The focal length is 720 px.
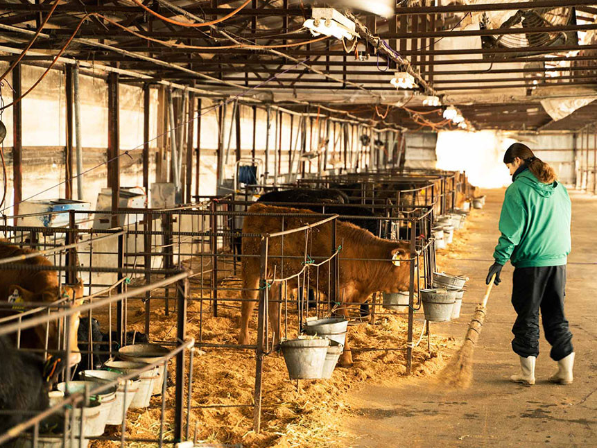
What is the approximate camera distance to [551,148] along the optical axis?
4908 centimetres

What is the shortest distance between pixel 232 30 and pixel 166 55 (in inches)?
68.2

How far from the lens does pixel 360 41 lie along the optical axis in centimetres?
840

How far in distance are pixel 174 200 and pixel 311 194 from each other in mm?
3058

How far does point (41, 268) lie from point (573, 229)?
65.4ft

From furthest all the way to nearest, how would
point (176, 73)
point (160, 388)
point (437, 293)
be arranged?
point (176, 73) > point (437, 293) > point (160, 388)

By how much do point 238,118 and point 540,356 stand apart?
10.6 m

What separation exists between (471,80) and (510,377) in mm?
6943

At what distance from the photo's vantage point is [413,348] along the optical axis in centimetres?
813

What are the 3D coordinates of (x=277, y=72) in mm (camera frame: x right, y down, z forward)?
(-371, -2626, 12416)

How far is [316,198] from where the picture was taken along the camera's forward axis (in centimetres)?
1155

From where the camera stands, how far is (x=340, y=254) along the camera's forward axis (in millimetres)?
8099

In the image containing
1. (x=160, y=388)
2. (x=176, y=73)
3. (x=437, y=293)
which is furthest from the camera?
(x=176, y=73)

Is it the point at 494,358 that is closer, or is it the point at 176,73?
the point at 494,358

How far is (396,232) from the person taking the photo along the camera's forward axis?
477 inches

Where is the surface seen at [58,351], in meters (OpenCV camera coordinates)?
(-1.09, 0.58, 3.28)

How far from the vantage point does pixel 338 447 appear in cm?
537

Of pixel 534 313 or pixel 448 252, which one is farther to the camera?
pixel 448 252

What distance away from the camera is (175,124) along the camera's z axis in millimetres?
14458

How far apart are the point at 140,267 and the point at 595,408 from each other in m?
6.84

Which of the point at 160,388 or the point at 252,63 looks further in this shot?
the point at 252,63

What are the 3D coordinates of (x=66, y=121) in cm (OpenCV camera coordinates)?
(-344, -152, 1076)

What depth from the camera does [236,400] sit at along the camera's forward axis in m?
6.27
